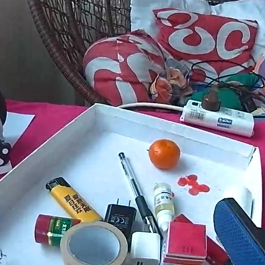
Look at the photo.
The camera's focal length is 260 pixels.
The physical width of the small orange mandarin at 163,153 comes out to 4.2 cm.
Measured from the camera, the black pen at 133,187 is 30.2 cm away.
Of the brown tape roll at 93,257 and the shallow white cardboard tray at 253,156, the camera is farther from the shallow white cardboard tray.
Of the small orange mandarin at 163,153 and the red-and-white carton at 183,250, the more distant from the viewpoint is the small orange mandarin.
